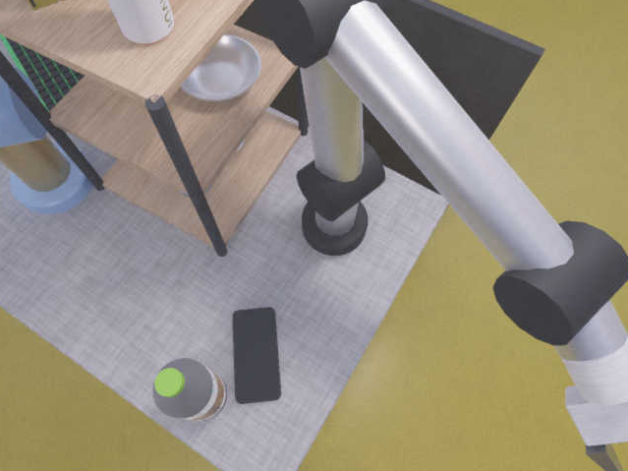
Operator: Give me the depth of the phone seen at (256, 356). Measure in metres. Number only.
Robot: 0.692
Operator: Is the camera closer to the bottle seen at (189, 390) than to the point at (482, 33)? Reply YES or NO.
Robot: YES
Operator: So how far is the point at (441, 38) from the bottle seen at (189, 390)? Measure in metres. Number only.
Robot: 0.736
Operator: Could you figure out which of the point at (519, 339) and the point at (291, 356) is farther away?
Robot: point at (519, 339)
Operator: Can you tell how far the bowl seen at (224, 71) is from the camera? Measure in metres. Number only.
Robot: 0.670
Operator: Need depth of the point at (313, 345) from the camera. Measure in metres. Number only.
Robot: 0.708
Operator: Tell me the distance from the camera to the point at (172, 214). Measure in metres. Number only.
Robot: 0.781
